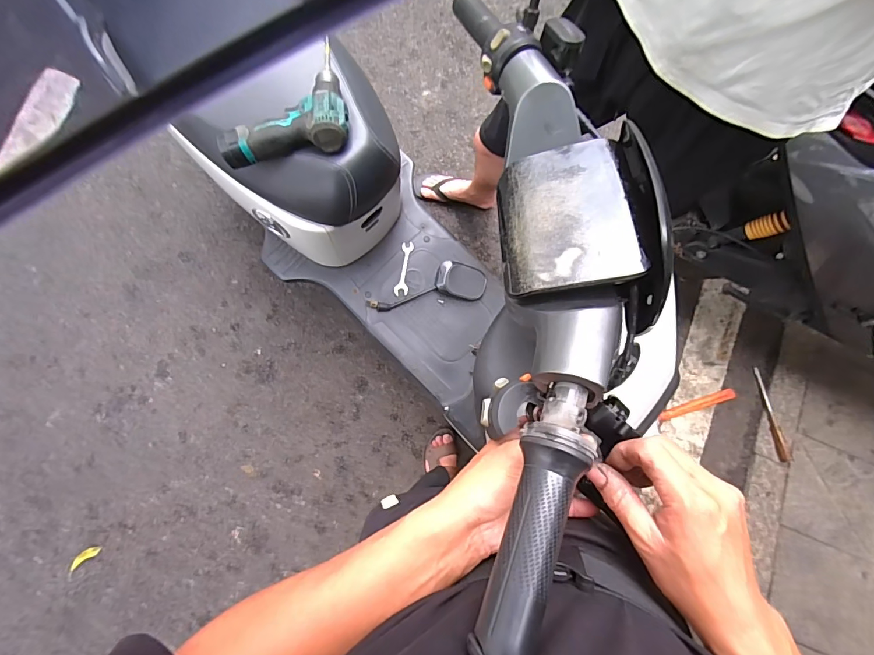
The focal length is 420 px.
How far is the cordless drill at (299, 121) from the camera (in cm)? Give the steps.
Edge pixels: (220, 154), (330, 50)
Actual span parallel to the image plane ~ 24.3 cm
Span in the image = sqrt((330 - 220)**2 + (154 - 50)**2) = 151 px
Depth = focal length * actual span / span in the image = 420 * 24.3 / 151 = 67.6 cm
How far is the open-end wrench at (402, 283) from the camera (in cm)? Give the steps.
Edge pixels: (407, 242), (400, 296)
Actual span parallel to the image plane ~ 13.7 cm
Span in the image = sqrt((407 - 400)**2 + (296 - 242)**2) = 54 px
Depth = focal length * actual span / span in the image = 420 * 13.7 / 54 = 106.6 cm
